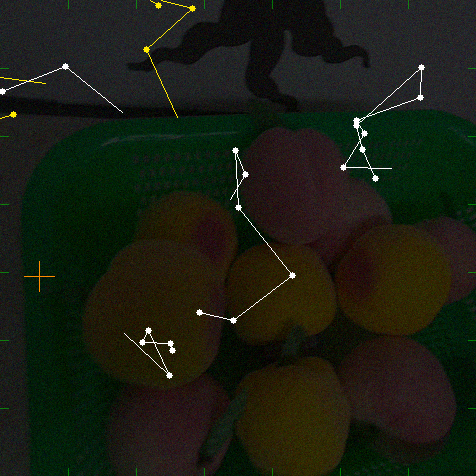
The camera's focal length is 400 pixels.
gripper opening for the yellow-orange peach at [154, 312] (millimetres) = 68
